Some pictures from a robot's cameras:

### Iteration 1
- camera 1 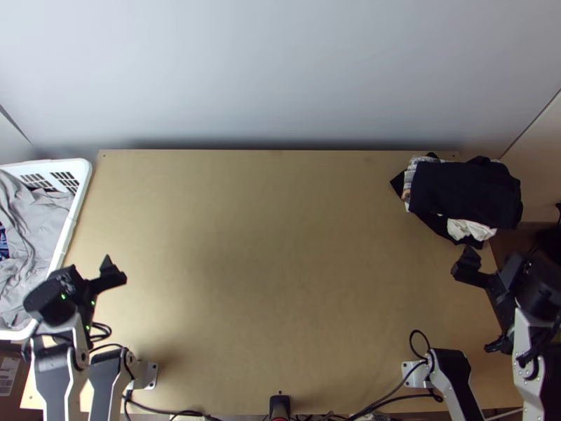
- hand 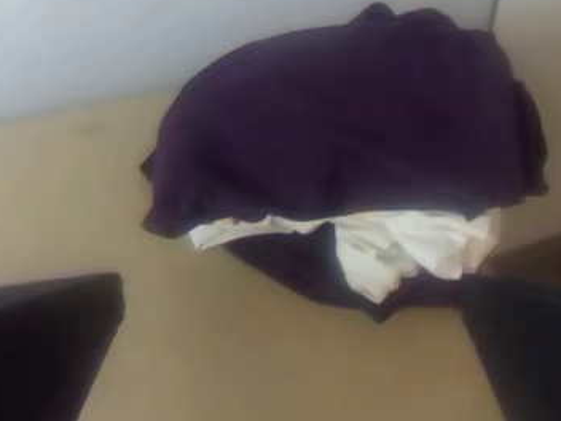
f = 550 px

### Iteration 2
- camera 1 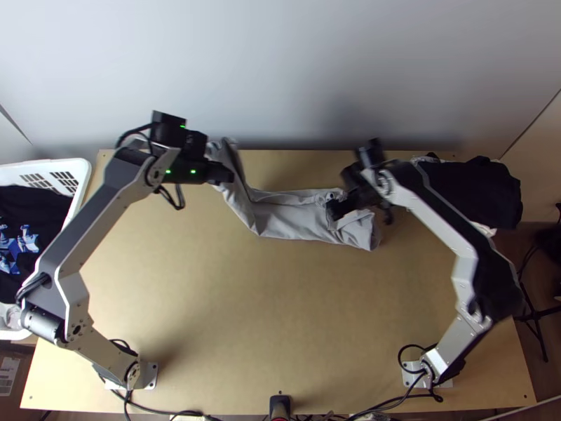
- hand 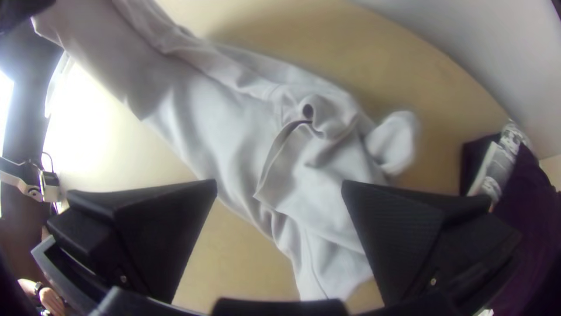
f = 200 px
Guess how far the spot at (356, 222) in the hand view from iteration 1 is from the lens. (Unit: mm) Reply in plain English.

Seen from the camera, the spot at (356, 222) in the hand view from iteration 1 lies at a depth of 397 mm.


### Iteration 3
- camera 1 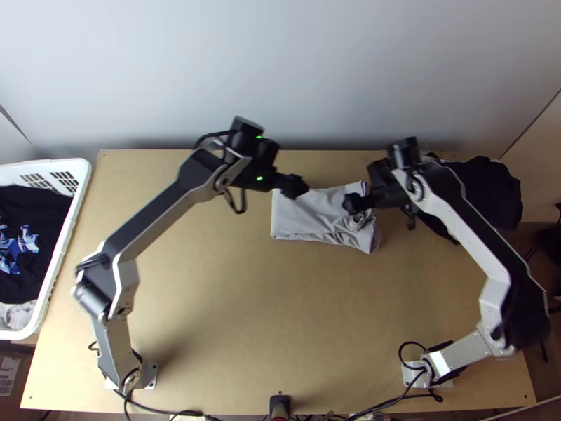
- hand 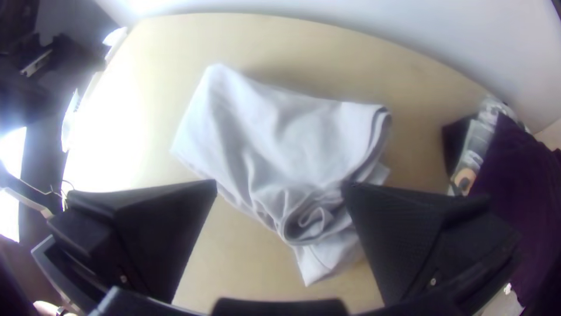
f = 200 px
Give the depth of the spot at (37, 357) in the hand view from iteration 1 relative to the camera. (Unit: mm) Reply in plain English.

The photo places the spot at (37, 357) in the hand view from iteration 1 at a depth of 76 mm.

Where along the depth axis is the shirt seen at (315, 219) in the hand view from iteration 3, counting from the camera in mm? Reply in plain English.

The shirt seen at (315, 219) in the hand view from iteration 3 is at a depth of 157 mm.

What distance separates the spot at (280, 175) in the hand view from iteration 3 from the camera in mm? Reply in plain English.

The depth of the spot at (280, 175) in the hand view from iteration 3 is 210 mm.

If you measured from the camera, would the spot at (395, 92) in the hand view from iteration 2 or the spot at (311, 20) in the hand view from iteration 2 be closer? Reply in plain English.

Measured from the camera, the closer of the spot at (395, 92) in the hand view from iteration 2 and the spot at (311, 20) in the hand view from iteration 2 is the spot at (395, 92) in the hand view from iteration 2.

